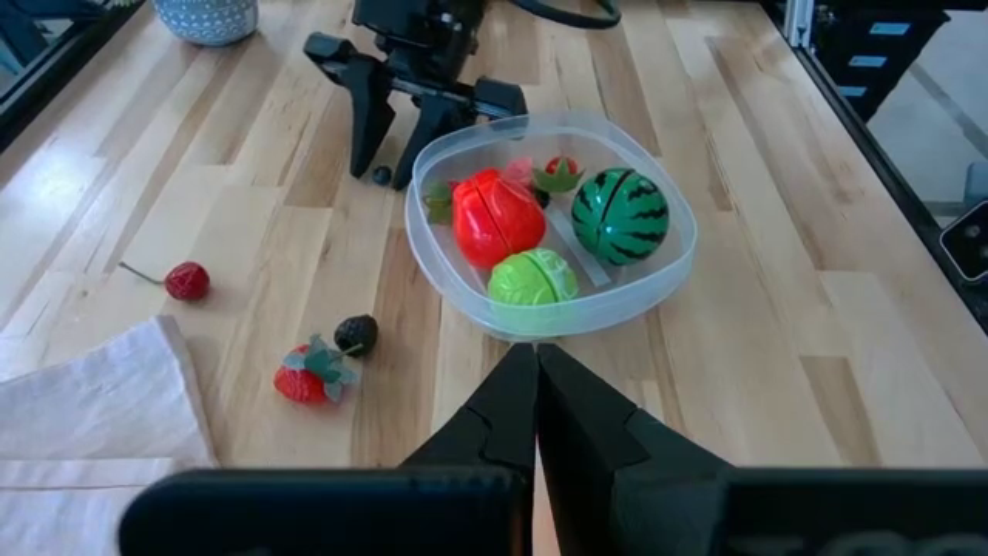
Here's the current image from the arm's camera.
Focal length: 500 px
**Suppose the image were accidentally flipped horizontally. Would the red apple at pixel 497,215 then show up to the left or right of the cherry at pixel 187,280?**
Left.

**If the arm jogs its gripper a bit to the right in the camera image, does that move it toward or away from the blackberry?**
Away from.

**Would the red apple at pixel 497,215 have to shift right in the image to move horizontally toward the cherry at pixel 187,280?**
No.

**If I tell the robot to shift its gripper leftward in the camera frame, will that help it reach the blackberry?**
Yes.

**In pixel coordinates where y counts downward from the top row, which of the blackberry or the red apple at pixel 497,215 has the larger y value?**
The blackberry.

